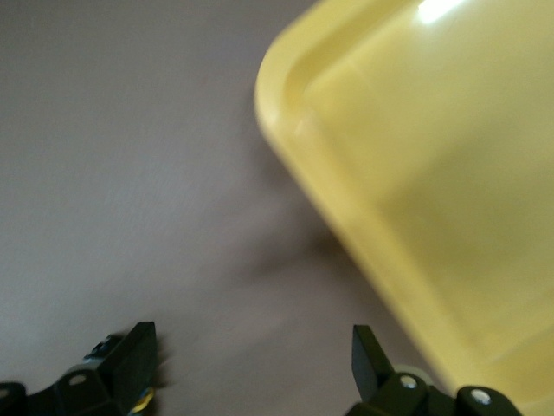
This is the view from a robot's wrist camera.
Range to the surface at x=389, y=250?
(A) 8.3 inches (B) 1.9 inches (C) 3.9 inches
A
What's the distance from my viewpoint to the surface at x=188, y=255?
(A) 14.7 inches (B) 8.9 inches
B
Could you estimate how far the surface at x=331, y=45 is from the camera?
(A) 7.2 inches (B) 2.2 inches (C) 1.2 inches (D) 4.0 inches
A
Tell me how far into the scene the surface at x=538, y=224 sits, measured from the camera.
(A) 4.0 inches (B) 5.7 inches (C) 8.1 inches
C
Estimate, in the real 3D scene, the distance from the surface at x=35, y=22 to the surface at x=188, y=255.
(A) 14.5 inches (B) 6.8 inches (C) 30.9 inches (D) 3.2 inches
B
